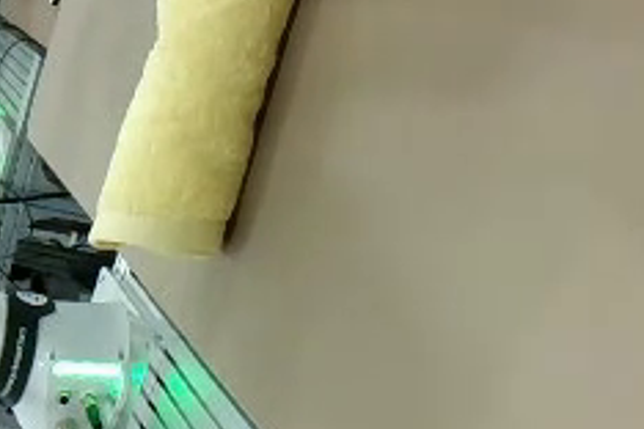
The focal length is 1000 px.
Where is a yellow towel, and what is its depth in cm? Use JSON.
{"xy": [194, 78], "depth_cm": 55.9}
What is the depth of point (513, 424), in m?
0.358
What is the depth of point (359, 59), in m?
0.509
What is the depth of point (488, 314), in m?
0.384
